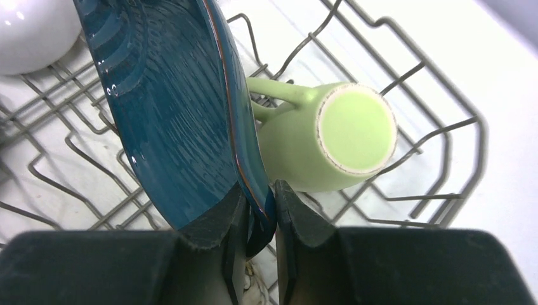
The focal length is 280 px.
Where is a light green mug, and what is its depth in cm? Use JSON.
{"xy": [327, 133], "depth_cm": 16.0}
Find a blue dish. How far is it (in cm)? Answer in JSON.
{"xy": [161, 44], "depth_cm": 15.7}
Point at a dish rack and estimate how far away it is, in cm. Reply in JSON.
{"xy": [72, 189], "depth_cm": 23.0}
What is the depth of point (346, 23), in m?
0.293
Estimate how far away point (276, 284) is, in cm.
24.4
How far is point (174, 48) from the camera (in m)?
0.153
